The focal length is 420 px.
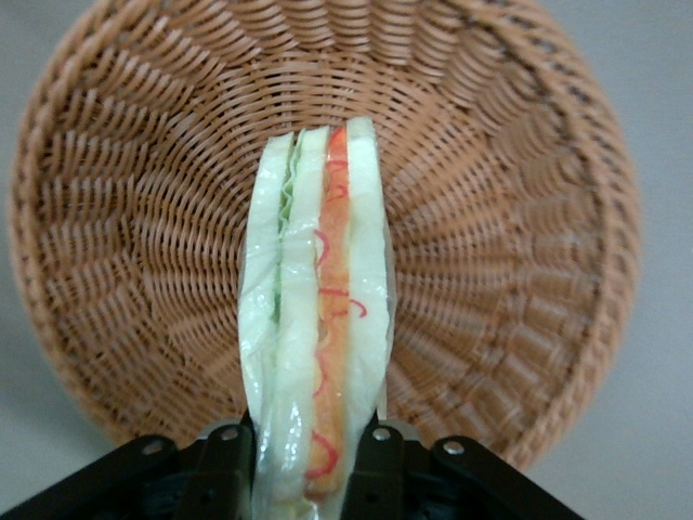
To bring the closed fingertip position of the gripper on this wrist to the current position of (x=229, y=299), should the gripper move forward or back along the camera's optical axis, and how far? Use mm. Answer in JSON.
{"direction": "forward", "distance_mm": 81}

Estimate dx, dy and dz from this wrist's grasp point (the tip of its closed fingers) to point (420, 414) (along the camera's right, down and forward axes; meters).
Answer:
(0.055, 0.038, 0.091)

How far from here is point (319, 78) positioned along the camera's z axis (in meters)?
0.208

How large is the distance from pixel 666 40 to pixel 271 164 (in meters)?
0.202

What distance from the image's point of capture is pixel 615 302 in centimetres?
18.6

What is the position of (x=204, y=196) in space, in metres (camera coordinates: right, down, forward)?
(-0.080, -0.038, 0.231)

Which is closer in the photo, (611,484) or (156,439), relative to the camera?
(156,439)

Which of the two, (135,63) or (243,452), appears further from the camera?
(135,63)

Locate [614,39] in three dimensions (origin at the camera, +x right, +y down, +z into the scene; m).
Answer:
(0.130, -0.111, 0.206)

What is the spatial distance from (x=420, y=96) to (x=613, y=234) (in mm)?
108

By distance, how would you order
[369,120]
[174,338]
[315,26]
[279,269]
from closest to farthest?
[279,269] < [369,120] < [315,26] < [174,338]

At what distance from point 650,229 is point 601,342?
0.085m

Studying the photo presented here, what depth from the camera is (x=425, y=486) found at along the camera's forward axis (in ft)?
0.344

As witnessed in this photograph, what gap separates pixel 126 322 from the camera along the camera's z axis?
24.5 centimetres

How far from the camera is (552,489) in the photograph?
28.7cm

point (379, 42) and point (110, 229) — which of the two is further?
point (110, 229)

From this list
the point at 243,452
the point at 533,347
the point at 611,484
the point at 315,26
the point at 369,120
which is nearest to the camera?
the point at 243,452

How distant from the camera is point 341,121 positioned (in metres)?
0.214

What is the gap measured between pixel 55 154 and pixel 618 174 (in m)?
0.248

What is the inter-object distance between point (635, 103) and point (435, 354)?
0.555 ft

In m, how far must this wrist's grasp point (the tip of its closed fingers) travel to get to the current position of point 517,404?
0.118

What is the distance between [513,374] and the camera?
228mm

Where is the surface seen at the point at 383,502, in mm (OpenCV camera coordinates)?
(7, 48, 84)

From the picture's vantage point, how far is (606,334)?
191mm

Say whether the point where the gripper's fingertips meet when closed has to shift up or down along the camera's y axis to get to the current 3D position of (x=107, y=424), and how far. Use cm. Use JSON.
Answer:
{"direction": "down", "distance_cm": 3.4}

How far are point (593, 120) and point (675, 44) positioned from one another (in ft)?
0.292

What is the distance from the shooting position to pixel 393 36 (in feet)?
0.611
